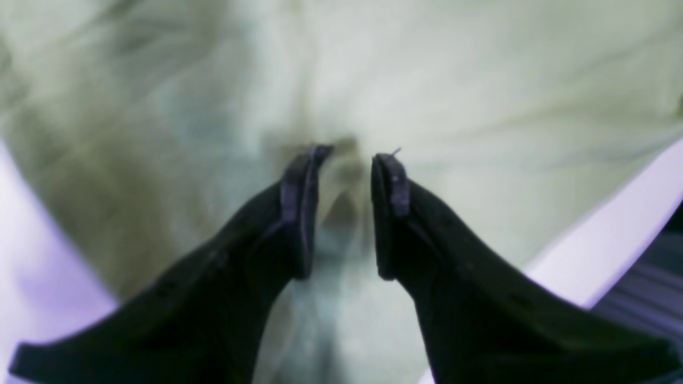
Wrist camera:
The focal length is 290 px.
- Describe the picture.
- Two black gripper fingers reach toward a rumpled, pale greenish cloth lying on a light surface, with a dark area at the lower right.
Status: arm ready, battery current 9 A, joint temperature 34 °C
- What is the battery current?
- The battery current is 9 A.
- How far away from the viewer does the blurred cloth at column 480, row 106 sit? A rough figure will do. Don't use digits.
- One hundred sixty-one millimetres
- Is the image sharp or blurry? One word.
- Blurry
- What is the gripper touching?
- Pale greenish fabric, it seems
